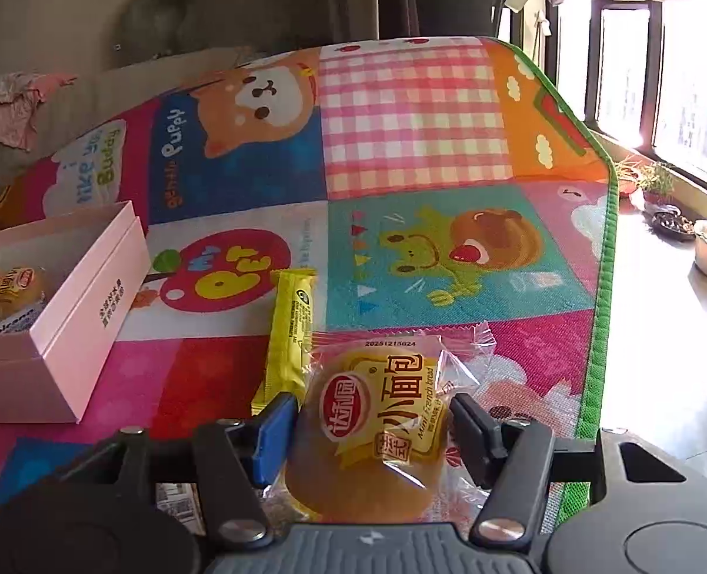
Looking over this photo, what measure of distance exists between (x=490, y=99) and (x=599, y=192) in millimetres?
158

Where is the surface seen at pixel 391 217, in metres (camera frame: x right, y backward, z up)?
(0.036, -0.412, 0.066)

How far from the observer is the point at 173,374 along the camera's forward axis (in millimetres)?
258

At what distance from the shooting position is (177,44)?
1.019 m

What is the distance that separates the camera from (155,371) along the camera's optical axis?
26.1cm

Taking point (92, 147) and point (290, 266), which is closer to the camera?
point (290, 266)

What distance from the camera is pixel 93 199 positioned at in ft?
1.465

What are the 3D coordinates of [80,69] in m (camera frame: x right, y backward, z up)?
(-0.885, -1.082, 0.702)

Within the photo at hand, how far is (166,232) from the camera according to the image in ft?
1.420

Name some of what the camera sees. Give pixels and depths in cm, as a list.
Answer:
- pink box [90,324]: 24.6 cm
- yellow bar packet [289,336]: 25.5 cm

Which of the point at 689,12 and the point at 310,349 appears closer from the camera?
the point at 310,349

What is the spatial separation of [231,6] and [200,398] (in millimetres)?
1236

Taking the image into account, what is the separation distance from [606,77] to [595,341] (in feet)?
10.276

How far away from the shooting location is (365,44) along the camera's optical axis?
492mm

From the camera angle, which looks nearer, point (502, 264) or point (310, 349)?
point (310, 349)

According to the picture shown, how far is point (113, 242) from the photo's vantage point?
29.6 cm

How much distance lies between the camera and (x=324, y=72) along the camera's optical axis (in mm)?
458

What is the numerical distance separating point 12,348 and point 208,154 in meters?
0.312
